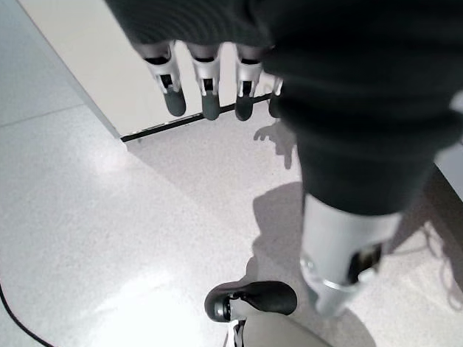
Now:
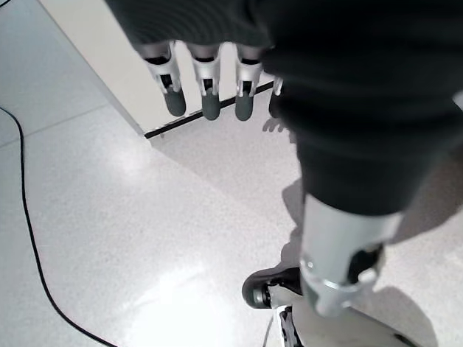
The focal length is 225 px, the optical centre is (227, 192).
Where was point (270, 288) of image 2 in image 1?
[231, 301]
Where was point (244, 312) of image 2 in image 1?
[204, 325]
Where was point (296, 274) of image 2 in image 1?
[259, 288]
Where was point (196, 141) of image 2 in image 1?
[173, 148]
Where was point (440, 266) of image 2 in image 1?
[394, 287]
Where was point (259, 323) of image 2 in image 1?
[218, 336]
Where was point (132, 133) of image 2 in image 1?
[108, 135]
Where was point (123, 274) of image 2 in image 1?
[84, 280]
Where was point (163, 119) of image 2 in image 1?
[141, 125]
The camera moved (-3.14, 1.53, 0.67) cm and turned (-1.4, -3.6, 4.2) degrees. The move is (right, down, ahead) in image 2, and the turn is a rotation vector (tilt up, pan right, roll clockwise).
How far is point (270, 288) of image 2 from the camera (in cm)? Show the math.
In image 1: (231, 301)
Lens distortion: small
Corrected for the turn = (231, 301) rotated by (1.4, 3.6, -4.2) degrees = (253, 294)
Shift in x = 253 - 270 = -17 px
Pixels from centre = 253 - 227 = 26 px
Depth = (focal length * move right - pixels from centre * move ahead) / shift = (225 * (-3.14) - 26 * 0.67) / (-17) = (-706.5 - 17.42) / (-17) = -723.92 / (-17) = 42.6 cm
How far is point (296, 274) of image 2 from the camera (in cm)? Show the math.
In image 1: (259, 288)
Lens distortion: small
Corrected for the turn = (259, 288) rotated by (1.4, 3.6, -4.2) degrees = (280, 280)
Shift in x = 280 - 296 = -16 px
Pixels from centre = 280 - 227 = 53 px
Depth = (focal length * move right - pixels from centre * move ahead) / shift = (225 * (-3.14) - 53 * 0.67) / (-16) = (-706.5 - 35.51) / (-16) = -742.01 / (-16) = 46.4 cm
